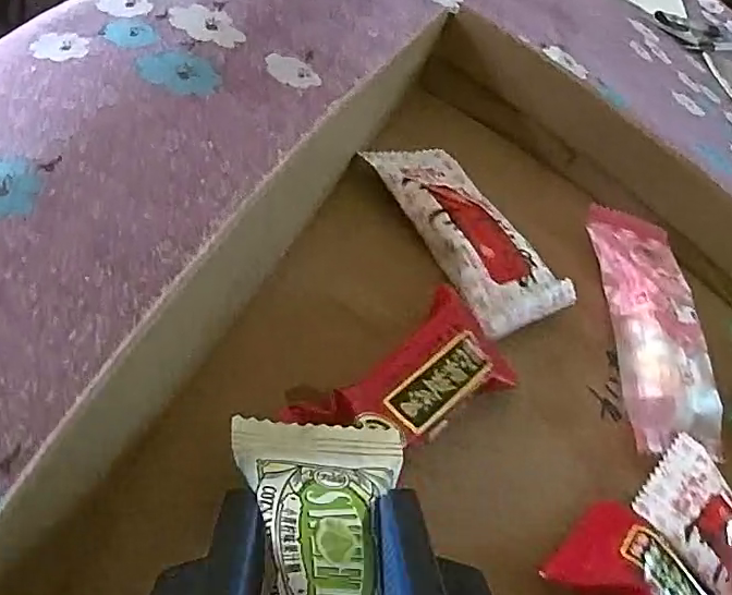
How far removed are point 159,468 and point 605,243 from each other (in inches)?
6.56

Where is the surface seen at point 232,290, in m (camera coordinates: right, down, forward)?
(-0.030, -0.002, 0.148)

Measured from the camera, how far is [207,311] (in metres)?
0.138

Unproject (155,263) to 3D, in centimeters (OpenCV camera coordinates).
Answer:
(-5.1, -0.9, 15.8)

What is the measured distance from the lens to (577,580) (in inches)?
5.50

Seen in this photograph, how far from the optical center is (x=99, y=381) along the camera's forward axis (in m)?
0.103

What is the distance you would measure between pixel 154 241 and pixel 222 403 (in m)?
0.046

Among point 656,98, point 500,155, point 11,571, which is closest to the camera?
point 11,571

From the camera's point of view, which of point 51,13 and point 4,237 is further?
point 51,13

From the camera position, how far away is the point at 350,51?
24.9cm

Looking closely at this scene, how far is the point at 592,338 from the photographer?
0.680ft

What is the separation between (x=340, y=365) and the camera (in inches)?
6.47

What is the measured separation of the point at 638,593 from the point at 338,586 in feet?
0.256

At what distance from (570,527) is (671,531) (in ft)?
0.095

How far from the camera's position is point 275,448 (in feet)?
0.410

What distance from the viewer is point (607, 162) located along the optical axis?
0.249 metres

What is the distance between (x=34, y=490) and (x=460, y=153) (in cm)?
18.6

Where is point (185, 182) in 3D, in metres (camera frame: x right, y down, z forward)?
(-0.048, -0.032, 0.176)

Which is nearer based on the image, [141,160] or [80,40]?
[141,160]

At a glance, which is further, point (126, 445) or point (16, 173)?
point (16, 173)

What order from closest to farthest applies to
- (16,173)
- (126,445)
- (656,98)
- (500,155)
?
(126,445)
(16,173)
(500,155)
(656,98)

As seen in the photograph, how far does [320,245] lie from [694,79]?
38.2 cm

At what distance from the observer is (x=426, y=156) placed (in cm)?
21.1
